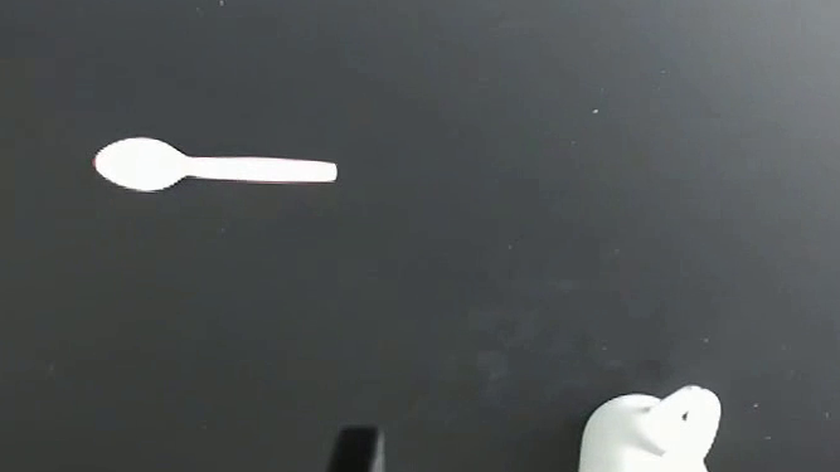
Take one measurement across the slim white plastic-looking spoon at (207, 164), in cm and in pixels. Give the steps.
Real span ≈ 15.2 cm
Opposite edges: (95, 164), (334, 164)
Apparent span = 334 - 95 = 239 px
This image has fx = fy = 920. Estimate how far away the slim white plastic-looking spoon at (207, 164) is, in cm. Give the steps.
Depth = focal length · real span / apparent span = 920 · 15.2 / 239 = 58.5 cm
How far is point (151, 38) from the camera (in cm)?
54.9
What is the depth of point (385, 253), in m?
0.587
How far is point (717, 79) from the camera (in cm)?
52.8
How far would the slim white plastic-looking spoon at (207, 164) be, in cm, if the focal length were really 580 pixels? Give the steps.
Depth = focal length · real span / apparent span = 580 · 15.2 / 239 = 36.9 cm
